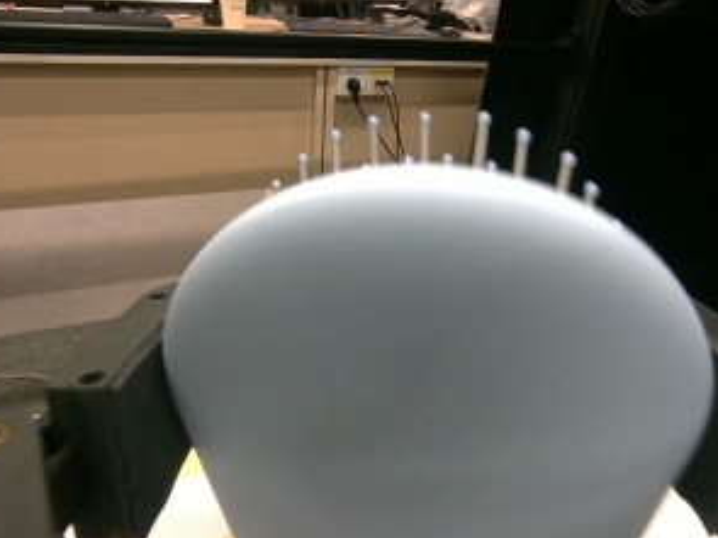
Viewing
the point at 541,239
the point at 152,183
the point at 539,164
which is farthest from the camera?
the point at 152,183

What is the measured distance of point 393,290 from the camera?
6.5cm

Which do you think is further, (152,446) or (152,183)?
(152,183)

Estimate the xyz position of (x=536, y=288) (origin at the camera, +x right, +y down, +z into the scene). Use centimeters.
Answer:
(2.1, 0.2, 6.4)

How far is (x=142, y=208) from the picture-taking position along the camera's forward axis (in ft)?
7.282

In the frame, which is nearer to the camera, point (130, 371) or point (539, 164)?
point (130, 371)

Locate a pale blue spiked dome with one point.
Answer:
(439, 371)

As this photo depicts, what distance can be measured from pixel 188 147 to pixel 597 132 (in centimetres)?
105.6

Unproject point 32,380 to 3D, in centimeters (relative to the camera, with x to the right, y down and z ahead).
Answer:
(-79.9, 27.4, 129.6)

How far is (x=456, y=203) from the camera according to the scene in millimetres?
63

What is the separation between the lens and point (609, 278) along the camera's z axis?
0.209ft

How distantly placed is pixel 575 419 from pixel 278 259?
4.2cm

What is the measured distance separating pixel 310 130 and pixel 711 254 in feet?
3.534

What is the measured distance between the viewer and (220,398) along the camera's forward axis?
7.3 cm

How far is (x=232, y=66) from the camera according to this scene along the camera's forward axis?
1408 millimetres

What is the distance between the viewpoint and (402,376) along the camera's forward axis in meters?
0.066

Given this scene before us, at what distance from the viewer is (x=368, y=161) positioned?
65.52 inches

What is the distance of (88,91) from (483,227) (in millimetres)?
1476
